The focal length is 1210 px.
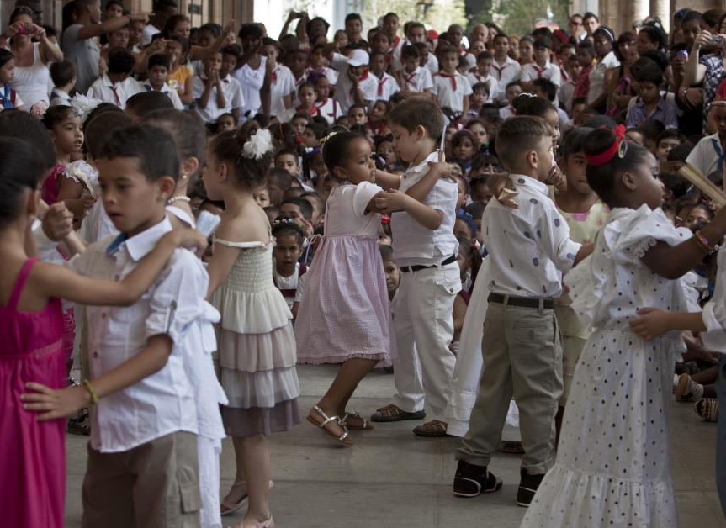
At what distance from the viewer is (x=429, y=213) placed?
5860mm

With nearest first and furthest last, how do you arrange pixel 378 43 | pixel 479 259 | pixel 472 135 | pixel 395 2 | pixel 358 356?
pixel 358 356 < pixel 479 259 < pixel 472 135 < pixel 378 43 < pixel 395 2

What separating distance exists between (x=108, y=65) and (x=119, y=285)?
873 centimetres

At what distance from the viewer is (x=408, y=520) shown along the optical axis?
4.91 meters

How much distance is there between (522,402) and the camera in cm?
511

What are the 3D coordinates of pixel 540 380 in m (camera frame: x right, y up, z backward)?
(0.75, -0.49, -5.08)

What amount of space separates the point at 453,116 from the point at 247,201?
11.1 metres

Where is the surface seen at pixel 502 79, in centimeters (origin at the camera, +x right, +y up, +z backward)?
(201, 266, -1740)

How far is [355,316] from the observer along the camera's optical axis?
5966 millimetres

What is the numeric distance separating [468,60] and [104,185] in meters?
13.9

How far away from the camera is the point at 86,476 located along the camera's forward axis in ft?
11.4

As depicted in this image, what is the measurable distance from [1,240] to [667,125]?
8.80 meters

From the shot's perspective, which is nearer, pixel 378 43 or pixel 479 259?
pixel 479 259

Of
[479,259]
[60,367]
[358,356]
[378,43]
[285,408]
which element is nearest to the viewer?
[60,367]

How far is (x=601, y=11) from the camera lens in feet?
95.1

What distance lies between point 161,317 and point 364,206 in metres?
2.73

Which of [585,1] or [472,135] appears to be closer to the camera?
[472,135]

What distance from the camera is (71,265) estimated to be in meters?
3.52

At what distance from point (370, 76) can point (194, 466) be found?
12.4 metres

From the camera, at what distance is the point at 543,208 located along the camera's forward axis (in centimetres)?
499

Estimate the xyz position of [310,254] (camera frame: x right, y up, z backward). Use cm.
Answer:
(-37, 7, -858)

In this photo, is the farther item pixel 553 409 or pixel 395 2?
pixel 395 2

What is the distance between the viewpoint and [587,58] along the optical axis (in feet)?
54.3
